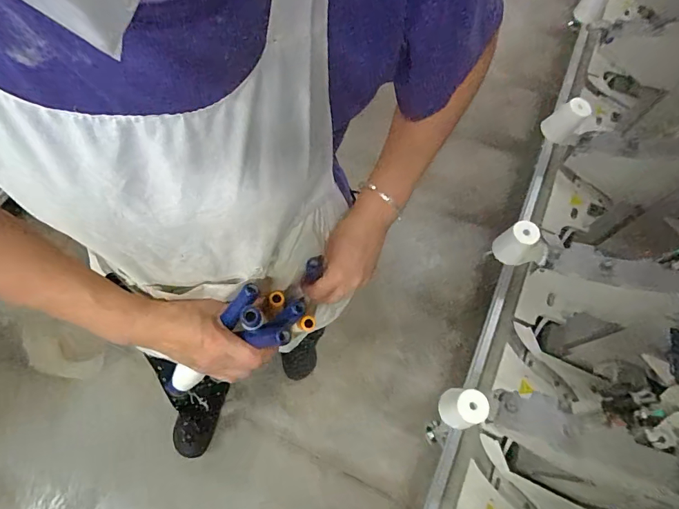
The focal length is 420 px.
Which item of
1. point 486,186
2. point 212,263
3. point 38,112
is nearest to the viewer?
point 38,112

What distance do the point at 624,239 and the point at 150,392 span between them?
139.7 cm

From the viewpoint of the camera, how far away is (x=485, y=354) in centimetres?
113.8

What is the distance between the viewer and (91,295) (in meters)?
0.379

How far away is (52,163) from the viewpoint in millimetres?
256

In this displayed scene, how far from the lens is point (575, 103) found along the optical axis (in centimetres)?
85.7

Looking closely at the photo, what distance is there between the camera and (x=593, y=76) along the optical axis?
1.617 meters

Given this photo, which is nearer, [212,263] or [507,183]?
[212,263]

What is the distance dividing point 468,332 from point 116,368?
1.146 m

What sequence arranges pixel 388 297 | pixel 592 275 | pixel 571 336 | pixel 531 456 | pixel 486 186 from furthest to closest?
pixel 486 186 > pixel 388 297 > pixel 571 336 > pixel 531 456 > pixel 592 275

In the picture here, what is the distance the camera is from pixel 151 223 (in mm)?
305

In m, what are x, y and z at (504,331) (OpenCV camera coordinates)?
(0.456, 0.213, 1.166)

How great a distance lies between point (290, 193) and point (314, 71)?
9.7cm

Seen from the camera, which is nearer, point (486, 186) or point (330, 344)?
point (330, 344)

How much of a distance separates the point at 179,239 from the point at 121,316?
11.9cm

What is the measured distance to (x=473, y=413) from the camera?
62.1cm

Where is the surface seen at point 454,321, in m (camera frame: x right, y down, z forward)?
(0.383, 0.225, 1.407)

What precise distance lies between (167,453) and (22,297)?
1.033 meters

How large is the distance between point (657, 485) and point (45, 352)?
154.9cm

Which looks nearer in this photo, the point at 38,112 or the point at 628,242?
the point at 38,112

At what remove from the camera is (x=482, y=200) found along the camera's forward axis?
64.01 inches

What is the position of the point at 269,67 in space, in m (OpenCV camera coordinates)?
(-0.041, -0.109, 0.241)

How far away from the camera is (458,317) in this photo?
1412mm
